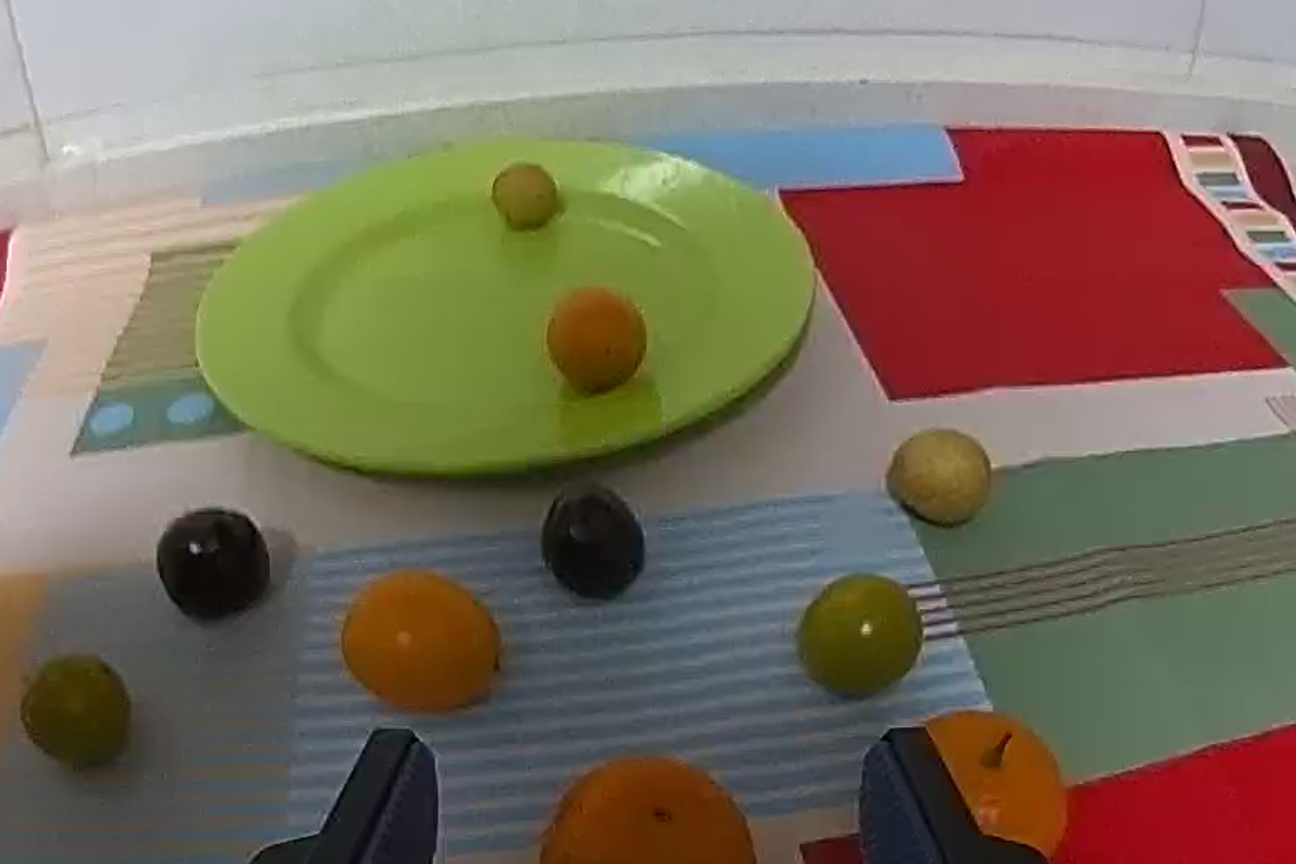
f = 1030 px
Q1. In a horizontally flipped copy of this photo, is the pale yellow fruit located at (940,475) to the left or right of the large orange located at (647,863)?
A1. left

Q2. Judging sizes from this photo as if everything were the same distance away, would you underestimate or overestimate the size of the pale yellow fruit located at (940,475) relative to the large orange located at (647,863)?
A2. underestimate

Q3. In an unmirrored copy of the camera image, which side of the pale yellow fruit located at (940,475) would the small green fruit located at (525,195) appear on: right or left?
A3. left

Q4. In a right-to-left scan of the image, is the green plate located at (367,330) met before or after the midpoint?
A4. after

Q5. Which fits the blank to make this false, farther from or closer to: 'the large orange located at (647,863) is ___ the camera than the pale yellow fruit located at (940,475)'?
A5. farther from

